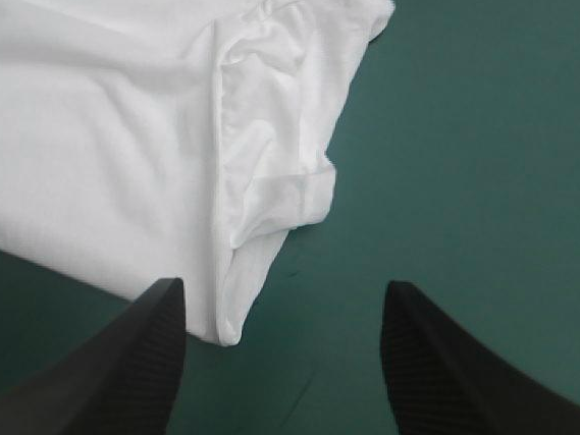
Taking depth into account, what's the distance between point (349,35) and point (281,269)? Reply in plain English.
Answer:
The 3D distance between point (349,35) and point (281,269) comes to 181 mm.
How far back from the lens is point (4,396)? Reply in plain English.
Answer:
In camera coordinates, point (4,396) has a depth of 72 mm.
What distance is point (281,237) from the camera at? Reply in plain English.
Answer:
The scene depth at point (281,237) is 350 mm.
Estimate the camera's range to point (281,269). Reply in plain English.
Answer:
Looking through the camera, point (281,269) is about 350 mm away.
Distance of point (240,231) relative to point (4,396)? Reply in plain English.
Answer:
The segment joining point (4,396) and point (240,231) has a length of 247 mm.
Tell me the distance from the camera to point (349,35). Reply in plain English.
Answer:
In camera coordinates, point (349,35) has a depth of 370 mm.
